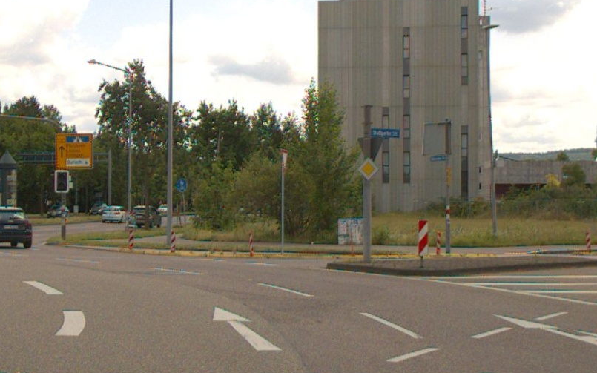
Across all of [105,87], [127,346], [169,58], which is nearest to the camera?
[127,346]

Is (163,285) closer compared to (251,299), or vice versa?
(251,299)

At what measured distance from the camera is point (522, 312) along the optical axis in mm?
16626

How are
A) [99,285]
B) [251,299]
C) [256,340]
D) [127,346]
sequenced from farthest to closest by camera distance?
[99,285], [251,299], [256,340], [127,346]

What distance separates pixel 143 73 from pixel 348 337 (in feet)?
219

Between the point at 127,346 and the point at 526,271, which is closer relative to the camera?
the point at 127,346

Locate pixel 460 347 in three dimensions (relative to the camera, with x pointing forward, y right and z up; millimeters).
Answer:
(12271, 1635, -1554)

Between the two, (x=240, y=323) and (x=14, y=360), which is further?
(x=240, y=323)

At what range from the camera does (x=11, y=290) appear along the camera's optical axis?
59.7 feet

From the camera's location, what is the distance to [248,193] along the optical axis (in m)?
51.4

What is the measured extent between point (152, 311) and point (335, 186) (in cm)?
3433

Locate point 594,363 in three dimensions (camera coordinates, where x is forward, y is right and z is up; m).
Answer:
(11.28, 2.72, -1.56)

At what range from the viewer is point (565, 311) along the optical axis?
17.1 m

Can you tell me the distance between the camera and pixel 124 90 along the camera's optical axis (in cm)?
7800

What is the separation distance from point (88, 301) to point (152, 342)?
4.83 meters

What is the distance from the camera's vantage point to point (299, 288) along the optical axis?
2034 centimetres

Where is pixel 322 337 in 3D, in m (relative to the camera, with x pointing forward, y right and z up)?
(12.97, 0.26, -1.55)

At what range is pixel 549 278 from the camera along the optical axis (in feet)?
81.2

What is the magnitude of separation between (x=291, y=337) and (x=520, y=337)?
8.82 feet

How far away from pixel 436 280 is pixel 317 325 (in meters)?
9.55

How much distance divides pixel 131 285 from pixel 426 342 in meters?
8.38

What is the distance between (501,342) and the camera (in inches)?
514

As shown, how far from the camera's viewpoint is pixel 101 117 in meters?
77.5
